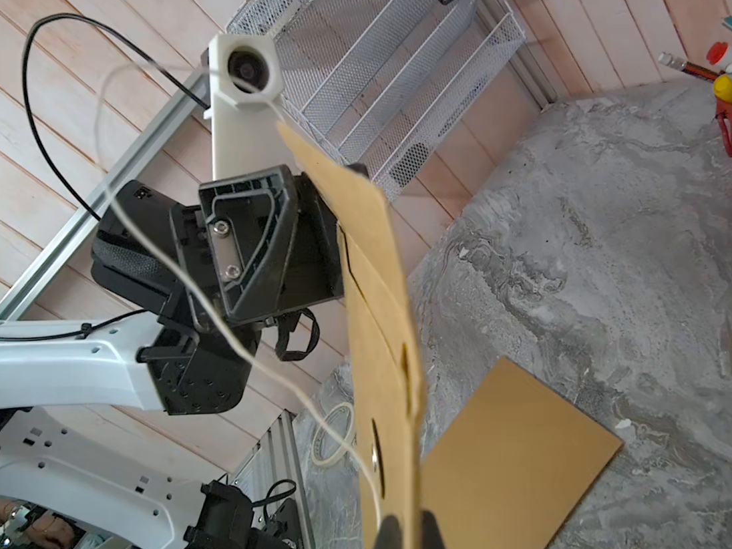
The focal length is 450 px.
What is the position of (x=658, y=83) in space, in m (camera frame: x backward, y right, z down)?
(-0.575, 0.400, -0.242)

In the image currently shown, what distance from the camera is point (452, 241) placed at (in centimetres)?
76.4

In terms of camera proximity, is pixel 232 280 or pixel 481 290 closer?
pixel 232 280

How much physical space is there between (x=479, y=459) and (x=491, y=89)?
1.947ft

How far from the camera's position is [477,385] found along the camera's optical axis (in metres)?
0.505

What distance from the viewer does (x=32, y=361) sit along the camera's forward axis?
358 millimetres

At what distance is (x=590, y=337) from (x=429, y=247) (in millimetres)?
414

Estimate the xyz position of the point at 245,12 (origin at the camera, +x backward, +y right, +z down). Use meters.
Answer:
(-0.576, -0.144, -0.300)

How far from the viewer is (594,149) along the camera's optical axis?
59.9 centimetres

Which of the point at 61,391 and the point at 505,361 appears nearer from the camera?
the point at 61,391

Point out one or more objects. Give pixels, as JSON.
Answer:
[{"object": "paper", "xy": [378, 278]}]

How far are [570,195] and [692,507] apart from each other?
0.398 metres

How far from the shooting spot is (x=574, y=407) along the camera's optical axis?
0.387m

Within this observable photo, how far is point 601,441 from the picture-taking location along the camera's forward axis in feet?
1.138

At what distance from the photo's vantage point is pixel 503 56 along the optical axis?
2.239ft

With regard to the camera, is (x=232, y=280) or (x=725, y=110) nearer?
(x=232, y=280)

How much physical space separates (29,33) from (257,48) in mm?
536

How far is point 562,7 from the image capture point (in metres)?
0.650
